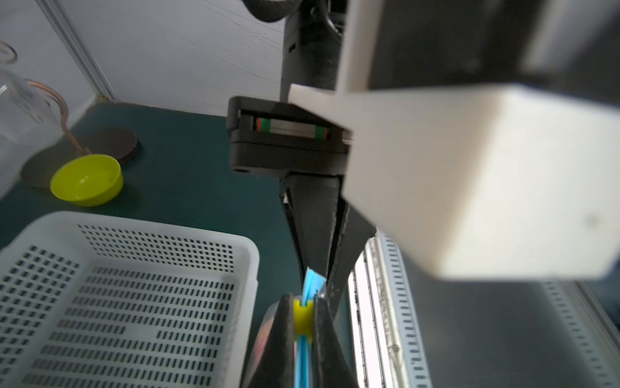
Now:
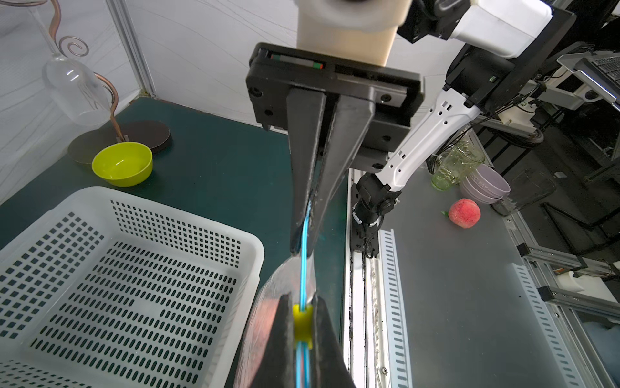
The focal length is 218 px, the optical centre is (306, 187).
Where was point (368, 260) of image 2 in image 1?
[368, 240]
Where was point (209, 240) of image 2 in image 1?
[198, 249]
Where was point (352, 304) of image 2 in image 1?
[356, 287]
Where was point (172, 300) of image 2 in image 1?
[168, 318]
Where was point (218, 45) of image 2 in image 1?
[175, 32]
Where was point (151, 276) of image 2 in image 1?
[140, 297]
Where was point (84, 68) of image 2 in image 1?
[12, 76]
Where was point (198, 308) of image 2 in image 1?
[197, 322]
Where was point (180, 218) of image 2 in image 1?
[162, 232]
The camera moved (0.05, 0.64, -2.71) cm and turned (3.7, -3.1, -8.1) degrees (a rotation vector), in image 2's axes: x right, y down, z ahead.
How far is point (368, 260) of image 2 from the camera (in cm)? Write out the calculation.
Match in image 1: (368, 240)
Lens distortion: small
With the camera's turn undone = (368, 240) rotated by (-3.7, 3.1, 8.1) degrees = (373, 266)
Parallax in y = 266 - 260 = 6 px, too small to triangulate
Depth ≈ 51.3 cm
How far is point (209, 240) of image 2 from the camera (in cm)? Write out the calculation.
Match in image 1: (198, 249)
Lens distortion: small
With the camera's turn undone = (198, 249) rotated by (-3.7, 3.1, 8.1) degrees = (202, 248)
Parallax in y = 248 - 240 = 8 px, too small to triangulate
Depth ≈ 40.2 cm
